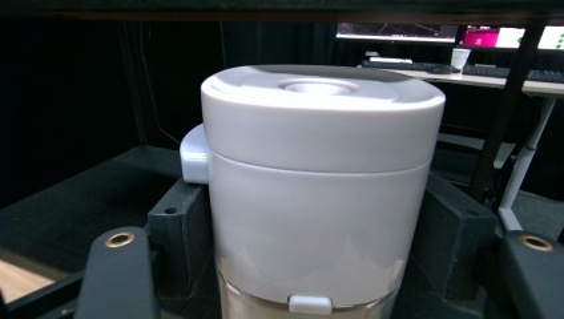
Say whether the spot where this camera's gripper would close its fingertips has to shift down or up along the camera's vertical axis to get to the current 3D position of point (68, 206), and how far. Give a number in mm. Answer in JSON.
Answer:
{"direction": "down", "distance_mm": 38}

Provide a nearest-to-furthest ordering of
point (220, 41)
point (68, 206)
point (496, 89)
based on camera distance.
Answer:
point (68, 206) < point (496, 89) < point (220, 41)

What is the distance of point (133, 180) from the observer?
0.313 meters

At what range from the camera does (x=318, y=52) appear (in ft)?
5.652

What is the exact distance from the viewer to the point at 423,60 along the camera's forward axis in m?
1.525

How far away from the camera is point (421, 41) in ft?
4.850

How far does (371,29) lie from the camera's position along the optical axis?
1.516 m

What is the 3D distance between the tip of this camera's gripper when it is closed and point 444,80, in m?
1.103

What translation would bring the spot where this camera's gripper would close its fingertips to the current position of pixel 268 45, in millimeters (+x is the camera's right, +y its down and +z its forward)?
(-81, -612, 1429)

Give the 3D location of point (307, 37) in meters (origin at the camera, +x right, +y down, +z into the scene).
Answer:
(0.156, -0.717, 1.704)

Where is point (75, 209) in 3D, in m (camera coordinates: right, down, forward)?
(-0.189, 0.046, 0.263)

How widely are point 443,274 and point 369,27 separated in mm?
1664

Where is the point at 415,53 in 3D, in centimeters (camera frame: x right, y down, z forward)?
(71.4, -56.2, 153.1)

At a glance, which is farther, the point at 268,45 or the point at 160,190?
the point at 268,45

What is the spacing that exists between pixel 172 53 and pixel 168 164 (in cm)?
109.5

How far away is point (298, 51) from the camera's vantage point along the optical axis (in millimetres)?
1767

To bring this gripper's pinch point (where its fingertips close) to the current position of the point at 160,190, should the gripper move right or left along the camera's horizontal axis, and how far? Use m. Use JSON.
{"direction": "left", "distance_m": 0.132}

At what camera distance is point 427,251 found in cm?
8.1

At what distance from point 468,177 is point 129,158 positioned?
1.174 m

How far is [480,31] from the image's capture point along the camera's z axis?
138.0 cm

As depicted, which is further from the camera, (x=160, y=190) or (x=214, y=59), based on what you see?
(x=214, y=59)

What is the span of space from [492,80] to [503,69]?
354mm

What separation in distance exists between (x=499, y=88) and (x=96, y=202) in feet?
3.647

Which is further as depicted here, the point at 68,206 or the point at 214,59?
the point at 214,59

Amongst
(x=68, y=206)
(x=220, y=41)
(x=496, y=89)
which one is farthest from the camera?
(x=220, y=41)

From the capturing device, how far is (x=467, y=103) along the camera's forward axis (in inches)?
37.88

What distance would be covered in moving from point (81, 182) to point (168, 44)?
1.127 metres
